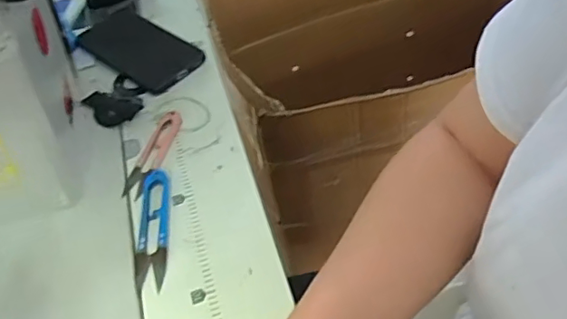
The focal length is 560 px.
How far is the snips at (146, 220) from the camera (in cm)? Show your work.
Edge pixels: (148, 172), (140, 293)
Actual size ~ 10.2 cm
Apparent size = sqrt((148 - 140)**2 + (293 - 172)**2) = 121 px
Distance from the camera = focal length * actual size / apparent size = 560 * 10.2 / 121 = 47.2 cm
